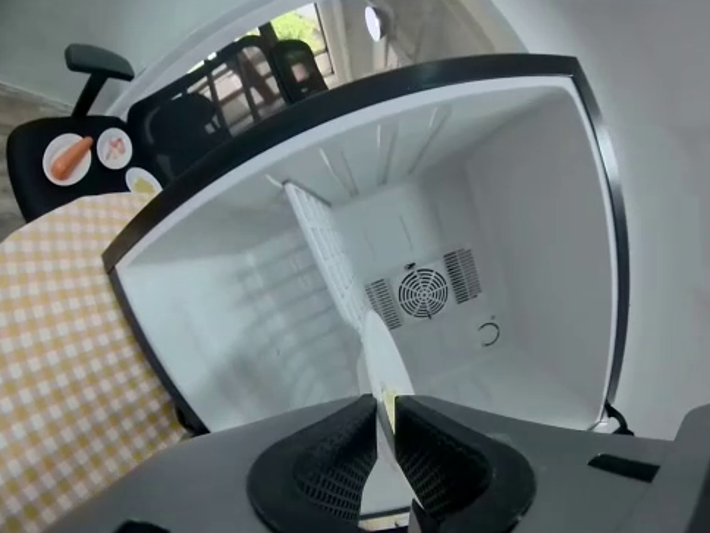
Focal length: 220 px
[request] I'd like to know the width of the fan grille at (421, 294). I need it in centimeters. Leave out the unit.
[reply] 8.1
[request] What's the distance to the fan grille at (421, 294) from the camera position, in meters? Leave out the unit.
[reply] 0.345
